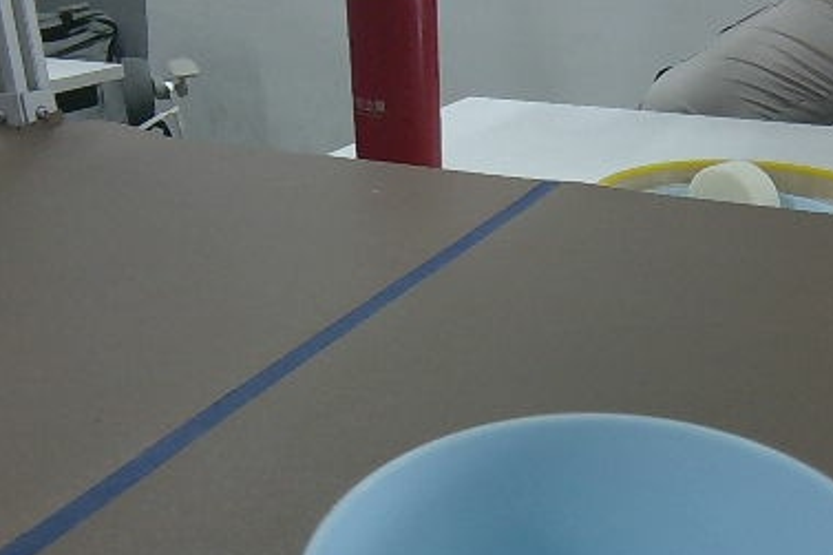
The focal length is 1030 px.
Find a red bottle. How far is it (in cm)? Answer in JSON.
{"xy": [392, 14], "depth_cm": 70.2}
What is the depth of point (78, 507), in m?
0.29
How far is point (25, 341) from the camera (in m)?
0.39
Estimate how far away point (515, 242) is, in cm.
49.8
